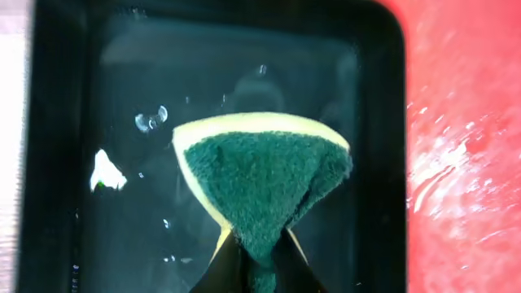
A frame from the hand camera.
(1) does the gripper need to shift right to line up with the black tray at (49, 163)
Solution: nope
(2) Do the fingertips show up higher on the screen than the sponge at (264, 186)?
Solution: Nope.
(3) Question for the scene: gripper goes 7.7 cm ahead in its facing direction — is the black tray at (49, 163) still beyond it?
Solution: nope
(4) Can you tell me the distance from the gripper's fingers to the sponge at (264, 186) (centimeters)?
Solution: 2.8 cm in a straight line.
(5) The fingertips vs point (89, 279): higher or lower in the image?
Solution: In the image, the fingertips appear higher than point (89, 279).
